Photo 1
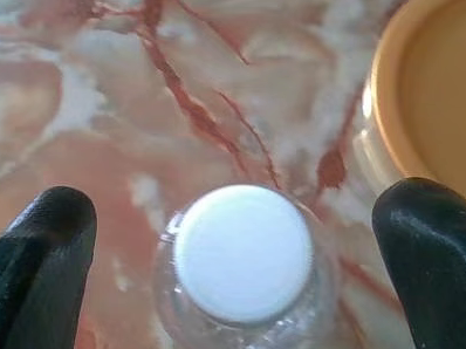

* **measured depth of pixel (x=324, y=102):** 25.2 cm
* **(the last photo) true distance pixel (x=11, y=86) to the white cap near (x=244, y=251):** 22.2 cm
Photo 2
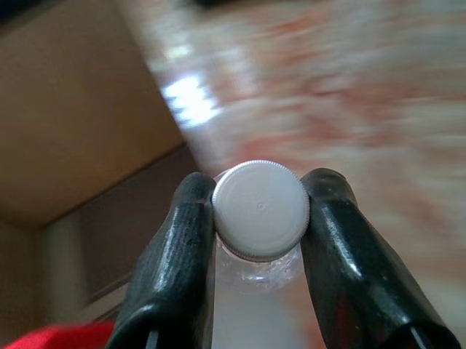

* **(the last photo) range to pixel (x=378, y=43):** 34.6 cm
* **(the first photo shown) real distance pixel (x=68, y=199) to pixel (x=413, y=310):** 6.9 cm
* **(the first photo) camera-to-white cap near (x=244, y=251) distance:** 9.6 cm
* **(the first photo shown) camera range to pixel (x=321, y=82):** 25.6 cm
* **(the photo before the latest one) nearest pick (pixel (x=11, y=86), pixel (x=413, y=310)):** Pixel (x=413, y=310)
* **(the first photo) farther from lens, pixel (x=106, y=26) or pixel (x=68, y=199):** Pixel (x=106, y=26)
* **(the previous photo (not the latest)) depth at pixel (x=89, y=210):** 9.7 cm
